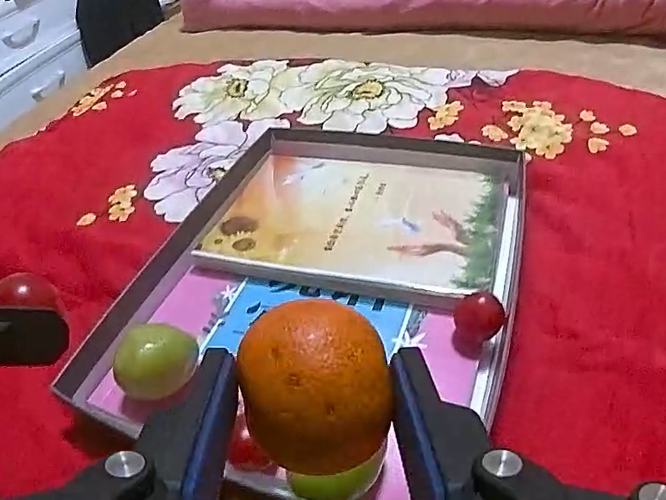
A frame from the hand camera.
Prompt: From the camera, how far is the tomato located at column 21, row 290?
Response: It's 15.9 cm away.

Prompt: Check whether the width of the orange located at column 310, row 363 is under 6 cm. True or false?
Response: True.

